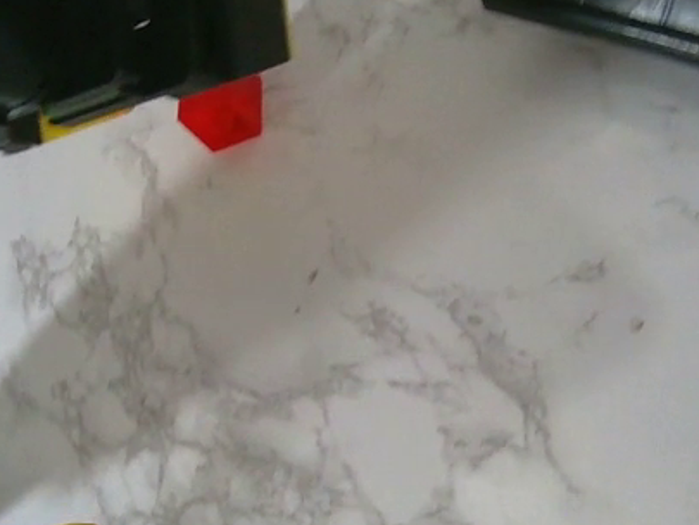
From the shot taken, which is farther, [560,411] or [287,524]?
[287,524]

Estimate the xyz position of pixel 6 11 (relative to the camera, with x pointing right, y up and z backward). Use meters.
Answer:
(-0.106, 0.078, -0.208)

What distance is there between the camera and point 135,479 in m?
0.302

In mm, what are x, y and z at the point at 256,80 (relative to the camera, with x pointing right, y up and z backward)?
(-50, 97, -367)

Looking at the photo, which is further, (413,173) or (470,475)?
(413,173)

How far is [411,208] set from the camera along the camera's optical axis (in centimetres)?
29.7

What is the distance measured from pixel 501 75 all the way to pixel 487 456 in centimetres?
16.5

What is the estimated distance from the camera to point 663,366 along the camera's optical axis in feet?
0.747

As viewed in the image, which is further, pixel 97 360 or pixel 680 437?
pixel 97 360

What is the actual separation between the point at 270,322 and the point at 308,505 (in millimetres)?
84

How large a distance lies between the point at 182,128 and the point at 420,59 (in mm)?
143

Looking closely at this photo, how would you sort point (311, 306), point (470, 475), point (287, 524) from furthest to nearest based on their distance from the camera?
point (311, 306) > point (287, 524) > point (470, 475)

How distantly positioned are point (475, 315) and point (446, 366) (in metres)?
0.023

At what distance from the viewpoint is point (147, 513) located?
0.291 metres

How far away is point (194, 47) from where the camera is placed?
0.227m

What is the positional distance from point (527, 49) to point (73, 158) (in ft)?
0.919

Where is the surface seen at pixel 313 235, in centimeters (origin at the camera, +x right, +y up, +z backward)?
(-1.7, 1.2, -31.5)

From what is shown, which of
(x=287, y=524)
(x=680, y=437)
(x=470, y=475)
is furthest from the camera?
(x=287, y=524)

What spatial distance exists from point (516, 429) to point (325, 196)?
0.462 feet

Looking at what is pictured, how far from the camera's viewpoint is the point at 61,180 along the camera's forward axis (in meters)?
0.422

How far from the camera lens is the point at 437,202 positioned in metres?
0.293

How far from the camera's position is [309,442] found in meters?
0.272

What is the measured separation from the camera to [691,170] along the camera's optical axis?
25.1cm
